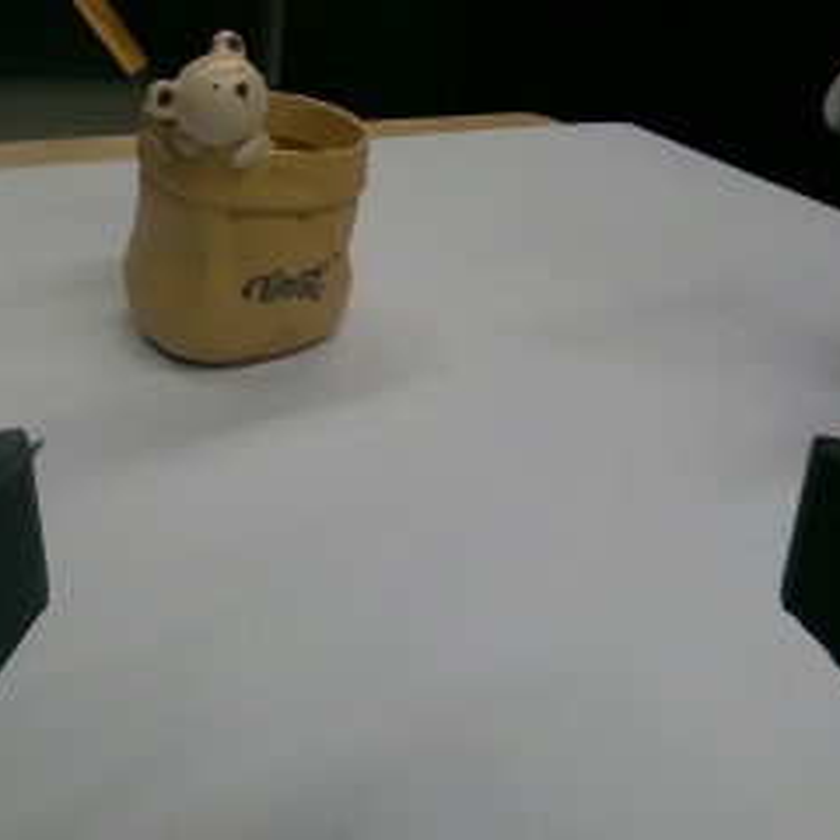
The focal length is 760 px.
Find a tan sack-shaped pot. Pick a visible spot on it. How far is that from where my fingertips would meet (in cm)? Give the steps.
Where the fingertips would meet: at (405, 471), depth ≈ 11.4 cm
Tan sack-shaped pot: at (239, 274), depth ≈ 24.9 cm
Forward = object depth − fingertip depth = 24.9 − 11.4 = 13.5 cm
Right of the fingertips ≈ -4.3 cm
Down from the fingertips ≈ -5.5 cm
Total distance = √(forward² + right² + down²) = √(13.5² + (-4.3)² + (-5.5)²) = 15.2 cm
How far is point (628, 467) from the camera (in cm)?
25.9
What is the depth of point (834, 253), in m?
0.464
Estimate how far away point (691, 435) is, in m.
0.280
